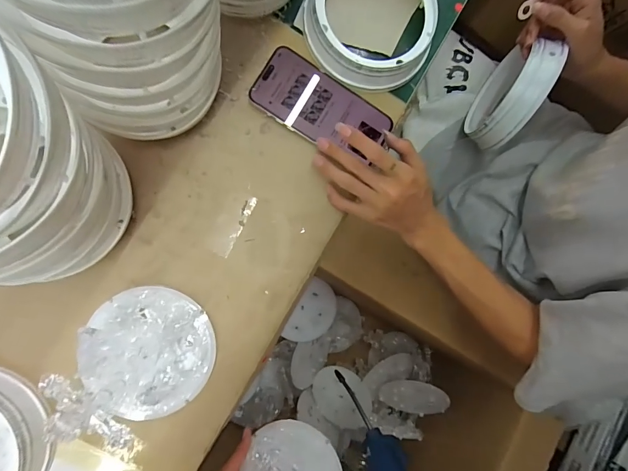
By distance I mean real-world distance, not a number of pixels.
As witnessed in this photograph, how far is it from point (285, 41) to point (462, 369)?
0.72m

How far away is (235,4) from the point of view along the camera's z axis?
363 mm

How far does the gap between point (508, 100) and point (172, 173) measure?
0.42 meters

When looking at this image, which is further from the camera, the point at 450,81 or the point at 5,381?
the point at 450,81

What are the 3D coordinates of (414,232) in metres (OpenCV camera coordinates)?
(0.117, -0.004, 0.408)

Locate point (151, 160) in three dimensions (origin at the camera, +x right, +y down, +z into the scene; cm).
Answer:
(-17.1, -7.9, 37.1)

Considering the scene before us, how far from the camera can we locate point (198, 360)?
36.5 centimetres

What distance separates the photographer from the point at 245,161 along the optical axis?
391 mm

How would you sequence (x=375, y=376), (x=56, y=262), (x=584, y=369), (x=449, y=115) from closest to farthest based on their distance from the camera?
1. (x=56, y=262)
2. (x=584, y=369)
3. (x=449, y=115)
4. (x=375, y=376)

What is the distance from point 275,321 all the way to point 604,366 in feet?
1.01

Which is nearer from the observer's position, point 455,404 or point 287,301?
point 287,301

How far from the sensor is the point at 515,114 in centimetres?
44.3

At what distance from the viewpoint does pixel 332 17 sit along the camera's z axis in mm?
418

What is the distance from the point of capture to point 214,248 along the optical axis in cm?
38.7

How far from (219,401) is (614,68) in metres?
0.62

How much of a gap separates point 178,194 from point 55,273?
13.4cm

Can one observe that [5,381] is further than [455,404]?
No

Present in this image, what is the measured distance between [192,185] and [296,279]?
154mm

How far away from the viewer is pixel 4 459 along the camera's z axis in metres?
0.32

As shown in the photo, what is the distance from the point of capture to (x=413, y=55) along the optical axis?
0.39 m

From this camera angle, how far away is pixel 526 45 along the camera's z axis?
44.5cm

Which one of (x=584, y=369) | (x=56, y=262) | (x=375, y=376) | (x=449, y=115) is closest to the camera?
(x=56, y=262)

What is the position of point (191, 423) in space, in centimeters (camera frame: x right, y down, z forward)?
(-12.7, 19.5, 36.5)
